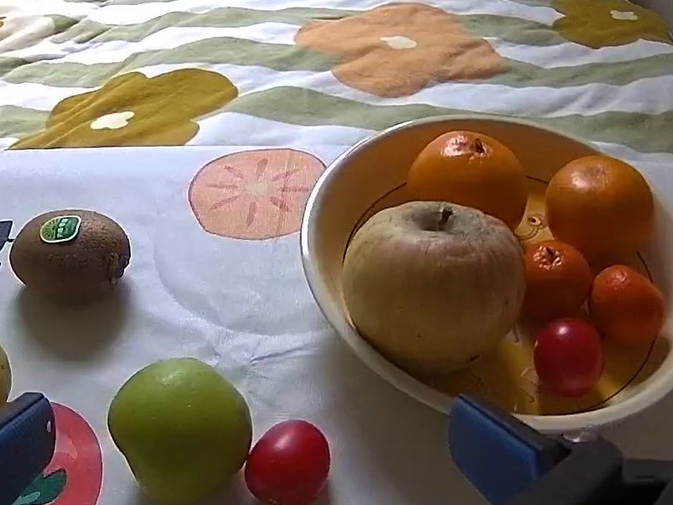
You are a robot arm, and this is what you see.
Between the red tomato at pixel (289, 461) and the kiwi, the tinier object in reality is the red tomato.
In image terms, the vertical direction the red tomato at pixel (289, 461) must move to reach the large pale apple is up.
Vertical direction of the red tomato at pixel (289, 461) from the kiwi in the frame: down
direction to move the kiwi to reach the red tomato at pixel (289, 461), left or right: right
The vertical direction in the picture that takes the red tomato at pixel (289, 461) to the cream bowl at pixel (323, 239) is up.
